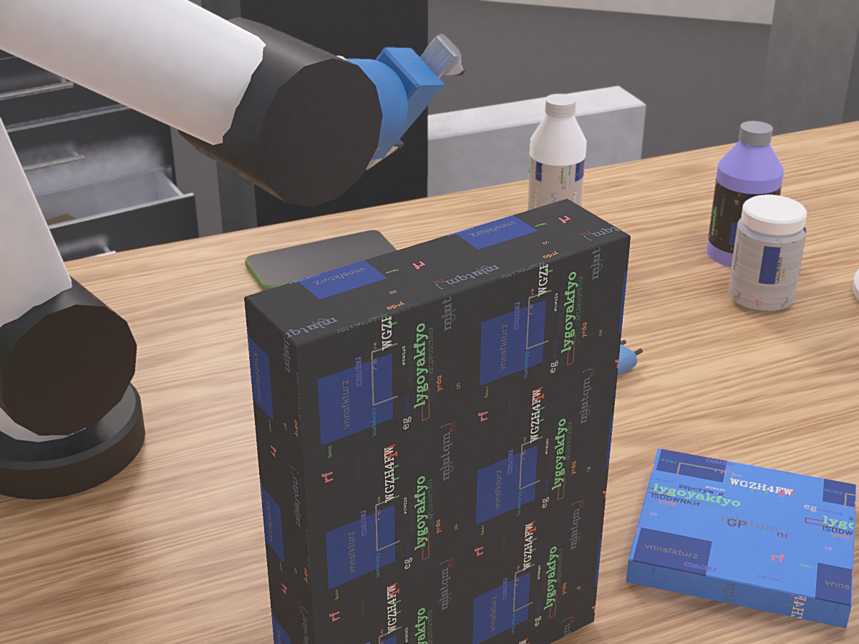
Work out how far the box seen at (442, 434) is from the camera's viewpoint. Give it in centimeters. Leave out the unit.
67.3

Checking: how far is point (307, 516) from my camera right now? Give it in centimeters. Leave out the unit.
64.4

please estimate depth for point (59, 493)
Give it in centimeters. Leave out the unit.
93.9

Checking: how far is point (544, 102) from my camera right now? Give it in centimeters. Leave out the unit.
280.5

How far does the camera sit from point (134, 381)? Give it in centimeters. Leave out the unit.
107.6

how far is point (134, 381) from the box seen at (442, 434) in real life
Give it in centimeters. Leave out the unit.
47.9

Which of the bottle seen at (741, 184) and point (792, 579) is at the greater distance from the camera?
bottle seen at (741, 184)

